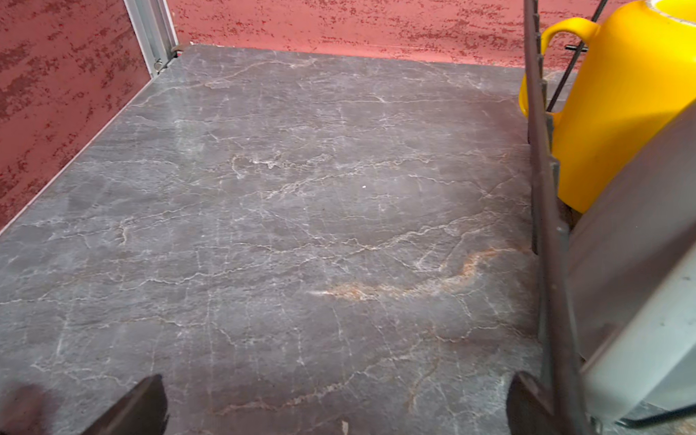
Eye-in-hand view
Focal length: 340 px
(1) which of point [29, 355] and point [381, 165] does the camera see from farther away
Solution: point [381, 165]
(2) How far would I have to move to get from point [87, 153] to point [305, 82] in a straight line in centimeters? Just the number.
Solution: 20.8
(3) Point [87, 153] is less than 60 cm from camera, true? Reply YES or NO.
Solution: YES.
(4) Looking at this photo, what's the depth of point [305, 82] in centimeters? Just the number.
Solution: 35.9
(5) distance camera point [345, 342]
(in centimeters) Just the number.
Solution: 18.5
